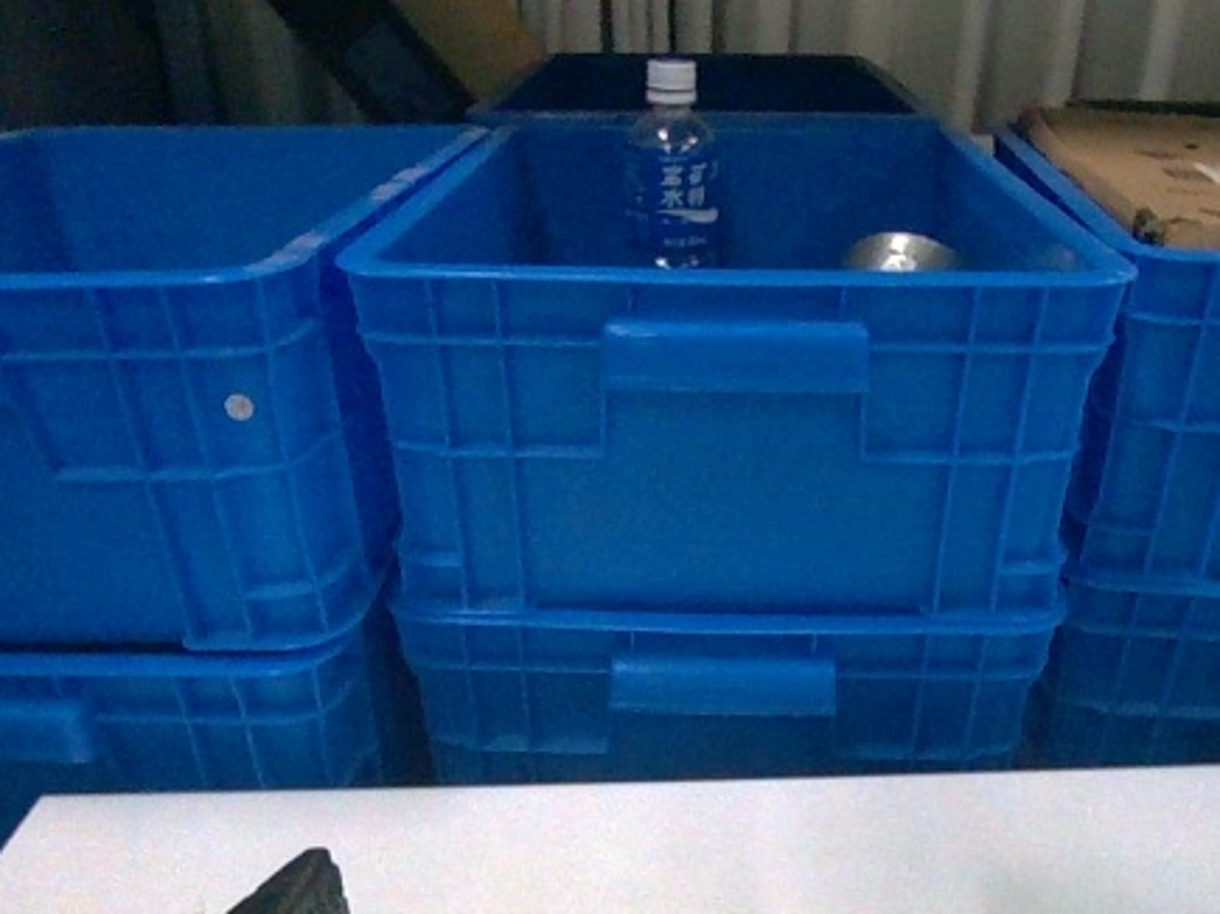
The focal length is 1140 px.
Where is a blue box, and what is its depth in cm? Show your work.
Position in the image: (786, 433)
Opposite edges: (376, 361), (1091, 368)
Apparent size = sqrt((1091 - 376)^2 + (368 - 361)^2) = 715 px
Physical size: about 29.2 cm
Depth = focal length * physical size / apparent size = 1140 * 29.2 / 715 = 46.6 cm
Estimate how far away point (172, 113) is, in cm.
103.1
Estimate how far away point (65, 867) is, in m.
0.456
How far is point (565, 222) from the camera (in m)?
0.813
